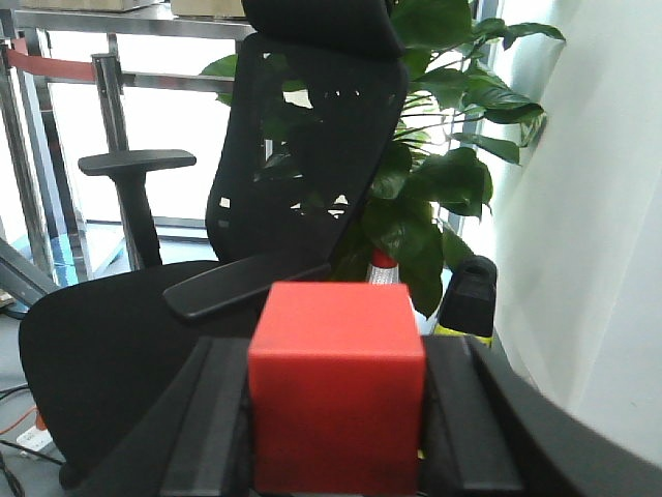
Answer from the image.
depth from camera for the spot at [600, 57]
Approx. 103.5 centimeters
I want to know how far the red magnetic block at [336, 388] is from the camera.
Approx. 8.6 centimeters
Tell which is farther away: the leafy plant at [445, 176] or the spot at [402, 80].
The leafy plant at [445, 176]
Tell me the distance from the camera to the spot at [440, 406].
Approx. 8.1 centimeters
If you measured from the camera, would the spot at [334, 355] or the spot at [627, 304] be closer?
The spot at [334, 355]
